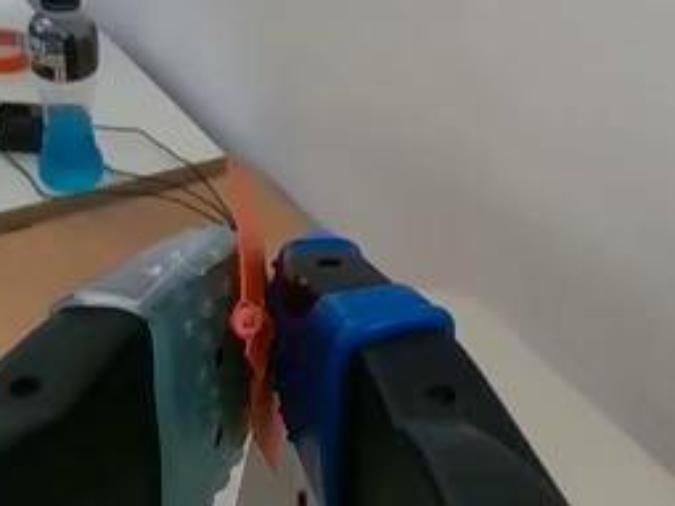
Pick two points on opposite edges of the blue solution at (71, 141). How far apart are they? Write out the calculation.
Real span ≈ 9.1 cm
Opposite edges: (71, 107), (71, 192)
Span in the image = 192 - 107 = 85 px
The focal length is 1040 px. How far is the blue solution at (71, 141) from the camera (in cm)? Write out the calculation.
Distance from the camera = focal length · real span / span in the image = 1040 · 9.1 / 85 = 111.3 cm
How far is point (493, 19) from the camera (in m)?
0.81
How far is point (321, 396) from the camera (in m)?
0.11
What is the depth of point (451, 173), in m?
0.91
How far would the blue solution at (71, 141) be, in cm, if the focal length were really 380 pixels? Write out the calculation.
Distance from the camera = focal length · real span / span in the image = 380 · 9.1 / 85 = 40.7 cm
